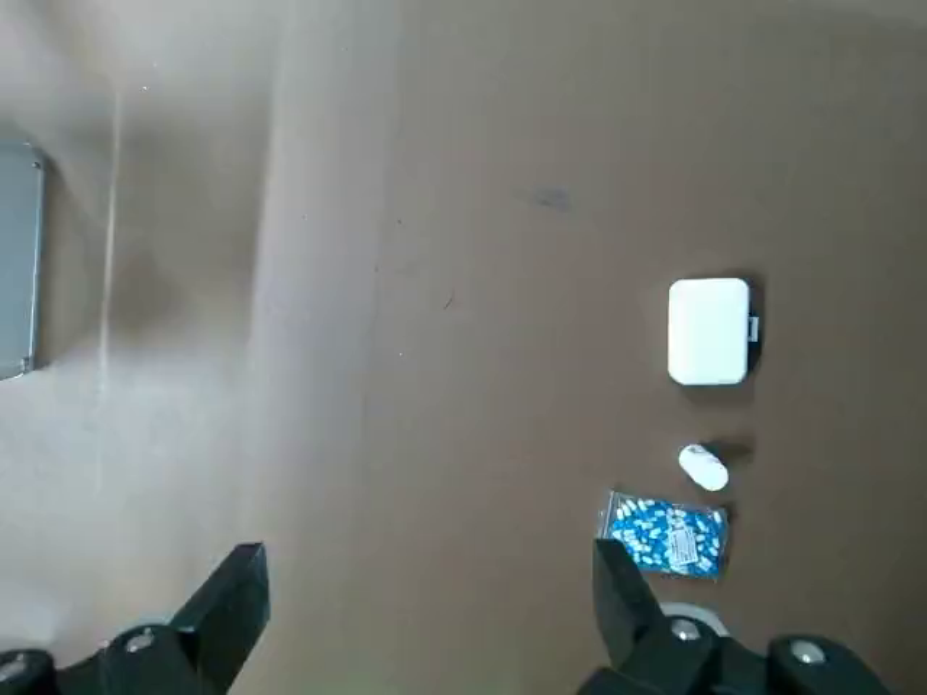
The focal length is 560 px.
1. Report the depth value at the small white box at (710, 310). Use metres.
0.563 metres.
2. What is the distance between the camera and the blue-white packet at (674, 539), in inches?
Approximately 24.3 inches.
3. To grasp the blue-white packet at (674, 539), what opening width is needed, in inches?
I'd put it at 3.0 inches.
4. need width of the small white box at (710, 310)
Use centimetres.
About 8.1 centimetres across.
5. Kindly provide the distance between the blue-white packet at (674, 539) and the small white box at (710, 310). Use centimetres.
Around 25.6 centimetres, point to point.
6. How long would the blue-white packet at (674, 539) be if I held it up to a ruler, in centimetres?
I make the blue-white packet at (674, 539) about 14.1 centimetres.
